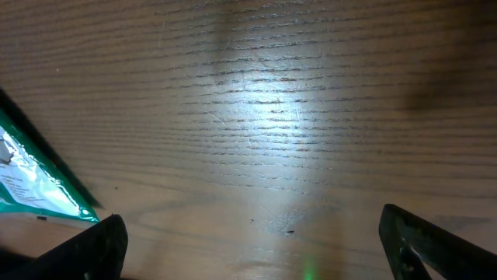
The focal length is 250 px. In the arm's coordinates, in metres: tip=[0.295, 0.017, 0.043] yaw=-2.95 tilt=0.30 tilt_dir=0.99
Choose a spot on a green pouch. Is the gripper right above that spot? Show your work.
Green pouch: at (39, 191)
Going straight down, the gripper lands at: (268, 142)
Gap right in the picture ≈ -0.180 m
Gap up in the picture ≈ -0.070 m
Picture right, in the arm's axes = (cos(yaw), sin(yaw)) = (cos(-2.95), sin(-2.95)) = (-0.982, -0.190)
Picture up, in the arm's axes = (-sin(yaw), cos(yaw)) = (0.190, -0.982)
Move = gap right * picture right + gap up * picture up = -0.180 * (-0.982, -0.190) + (-0.070) * (0.190, -0.982) = (0.163, 0.103) m
New position = tip + move = (0.295, 0.017) + (0.163, 0.103) = (0.458, 0.120) m
Distance to move = sqrt(0.163^2 + 0.103^2) = 0.193 m
Lined up (within 0.02 m)? 0.193 >= 0.02, so no
